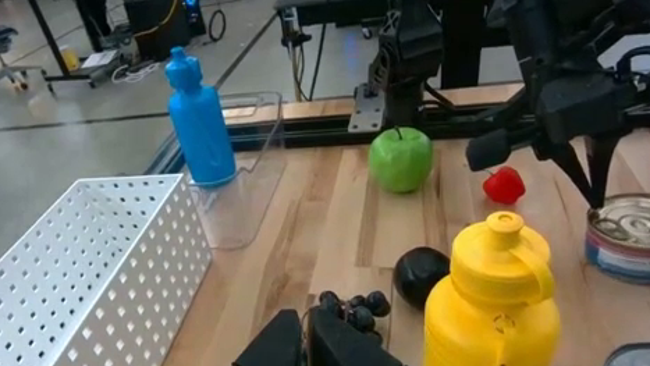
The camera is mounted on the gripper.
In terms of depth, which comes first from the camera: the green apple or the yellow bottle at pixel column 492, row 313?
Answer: The yellow bottle is closer.
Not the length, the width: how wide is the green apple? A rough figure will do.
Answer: Somewhere near 75mm.
